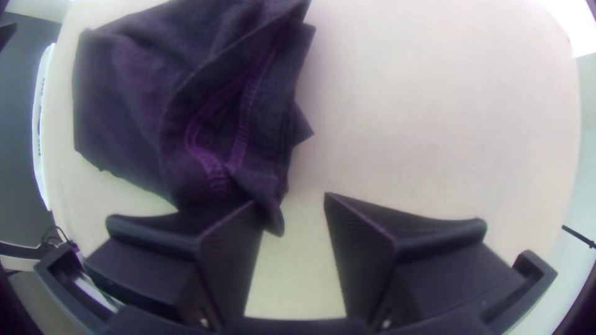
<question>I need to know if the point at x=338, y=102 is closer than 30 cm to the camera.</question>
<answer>yes</answer>
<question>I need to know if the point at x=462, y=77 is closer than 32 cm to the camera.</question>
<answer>yes</answer>
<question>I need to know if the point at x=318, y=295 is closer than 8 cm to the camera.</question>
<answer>no</answer>
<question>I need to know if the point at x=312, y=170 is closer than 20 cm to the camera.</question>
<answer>yes</answer>
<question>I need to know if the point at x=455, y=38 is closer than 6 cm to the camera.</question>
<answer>no</answer>
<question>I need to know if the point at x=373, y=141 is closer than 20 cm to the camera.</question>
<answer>yes</answer>
